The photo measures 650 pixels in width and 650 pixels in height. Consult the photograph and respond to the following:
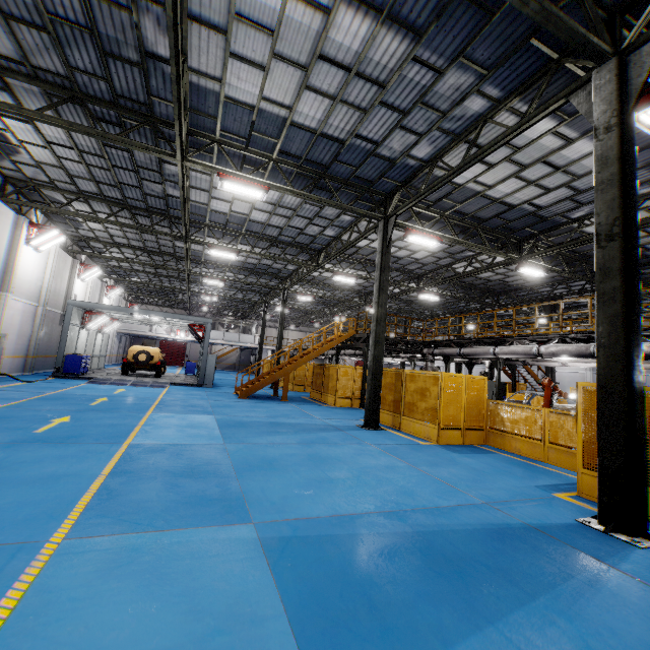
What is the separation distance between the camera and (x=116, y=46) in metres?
7.80

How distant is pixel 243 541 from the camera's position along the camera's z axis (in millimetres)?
3703

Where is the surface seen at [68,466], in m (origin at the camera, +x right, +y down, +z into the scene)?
(-4.30, 2.38, 5.45)

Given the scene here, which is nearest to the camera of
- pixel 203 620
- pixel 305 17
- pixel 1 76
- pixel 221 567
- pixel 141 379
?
pixel 203 620

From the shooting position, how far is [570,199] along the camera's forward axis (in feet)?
39.9

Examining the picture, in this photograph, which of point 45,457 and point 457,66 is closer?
point 45,457

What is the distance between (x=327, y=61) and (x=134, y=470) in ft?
31.1

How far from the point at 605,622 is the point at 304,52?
34.6 ft

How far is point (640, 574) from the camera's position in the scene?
12.5 feet

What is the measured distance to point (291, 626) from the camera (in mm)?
2578

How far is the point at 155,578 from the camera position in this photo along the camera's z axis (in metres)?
2.97

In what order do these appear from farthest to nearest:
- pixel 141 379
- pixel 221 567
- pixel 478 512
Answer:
pixel 141 379 → pixel 478 512 → pixel 221 567

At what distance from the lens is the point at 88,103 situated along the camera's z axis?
31.1 ft

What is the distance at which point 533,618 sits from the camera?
115 inches

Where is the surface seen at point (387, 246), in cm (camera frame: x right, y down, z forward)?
(242, -306, 1262)

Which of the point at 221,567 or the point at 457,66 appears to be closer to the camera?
the point at 221,567

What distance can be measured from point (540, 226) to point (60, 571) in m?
18.1

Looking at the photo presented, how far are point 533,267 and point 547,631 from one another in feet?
53.4

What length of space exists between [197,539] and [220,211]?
50.2 feet

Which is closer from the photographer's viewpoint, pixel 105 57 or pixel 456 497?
pixel 456 497

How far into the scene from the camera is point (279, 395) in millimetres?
20656

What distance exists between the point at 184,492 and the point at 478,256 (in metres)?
18.3

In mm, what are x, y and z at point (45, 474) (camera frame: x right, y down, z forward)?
(-4328, 2317, 5027)
